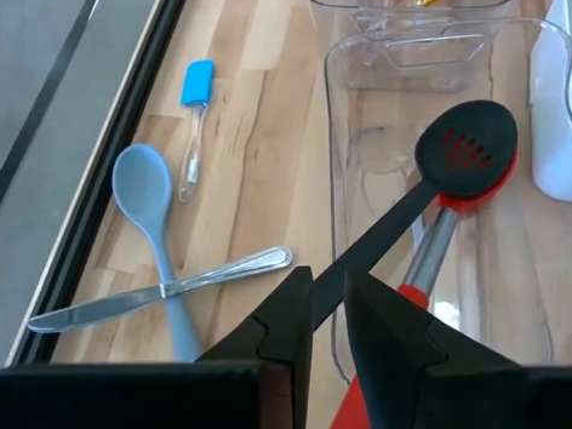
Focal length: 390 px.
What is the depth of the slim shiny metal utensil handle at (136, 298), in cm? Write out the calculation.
Real span ≈ 21.2 cm
Opposite edges: (32, 329), (290, 254)
Span in pixels = √((290 - 32)² + (329 - 254)²) = 269 px
Distance = focal length × real span / span in pixels = 390 × 21.2 / 269 = 30.7 cm
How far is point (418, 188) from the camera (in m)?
0.30
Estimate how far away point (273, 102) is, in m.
0.41
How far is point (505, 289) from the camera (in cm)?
30.6
